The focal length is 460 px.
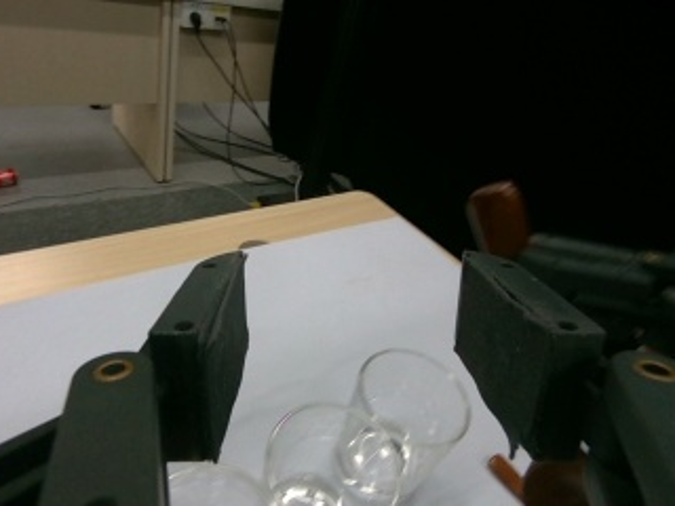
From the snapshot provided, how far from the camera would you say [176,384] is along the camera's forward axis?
0.070m

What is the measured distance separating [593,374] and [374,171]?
1560 millimetres

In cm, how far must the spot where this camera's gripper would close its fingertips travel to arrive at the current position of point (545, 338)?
5.0

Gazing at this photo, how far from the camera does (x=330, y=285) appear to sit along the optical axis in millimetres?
489

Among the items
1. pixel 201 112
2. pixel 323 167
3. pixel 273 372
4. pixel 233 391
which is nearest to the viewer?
pixel 233 391

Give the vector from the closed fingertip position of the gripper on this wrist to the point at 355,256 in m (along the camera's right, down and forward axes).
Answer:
(0.017, -0.004, 0.430)

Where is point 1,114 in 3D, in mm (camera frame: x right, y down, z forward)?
(-1470, -604, 1913)

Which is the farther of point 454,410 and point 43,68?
point 43,68

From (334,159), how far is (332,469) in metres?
1.476

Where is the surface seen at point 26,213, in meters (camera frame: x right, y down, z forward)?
(-1.028, -0.129, 1.453)

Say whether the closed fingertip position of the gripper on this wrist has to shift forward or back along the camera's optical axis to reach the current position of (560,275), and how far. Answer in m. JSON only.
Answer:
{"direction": "forward", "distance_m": 0.038}

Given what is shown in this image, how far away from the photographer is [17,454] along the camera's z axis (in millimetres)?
59

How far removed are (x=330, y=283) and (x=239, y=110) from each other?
2187mm

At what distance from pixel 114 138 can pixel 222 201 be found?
2.149 feet

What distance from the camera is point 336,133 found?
160.5cm

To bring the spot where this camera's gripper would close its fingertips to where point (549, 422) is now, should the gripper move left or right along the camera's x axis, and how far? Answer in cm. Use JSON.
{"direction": "right", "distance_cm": 3.0}

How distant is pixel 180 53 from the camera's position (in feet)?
5.041

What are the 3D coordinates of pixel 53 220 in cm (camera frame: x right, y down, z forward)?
(-94.1, -10.8, 146.4)

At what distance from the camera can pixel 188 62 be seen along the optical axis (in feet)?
5.143

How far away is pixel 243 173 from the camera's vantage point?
6.642 ft

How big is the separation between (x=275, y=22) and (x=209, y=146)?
0.724 m

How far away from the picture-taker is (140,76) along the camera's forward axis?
151.4 centimetres

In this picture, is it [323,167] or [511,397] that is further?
[323,167]

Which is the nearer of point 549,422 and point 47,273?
point 549,422

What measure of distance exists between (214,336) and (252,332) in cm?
34.4

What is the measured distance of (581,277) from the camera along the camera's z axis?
0.492ft

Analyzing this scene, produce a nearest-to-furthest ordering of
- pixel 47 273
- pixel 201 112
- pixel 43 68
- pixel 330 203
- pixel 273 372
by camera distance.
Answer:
pixel 273 372 → pixel 47 273 → pixel 330 203 → pixel 43 68 → pixel 201 112
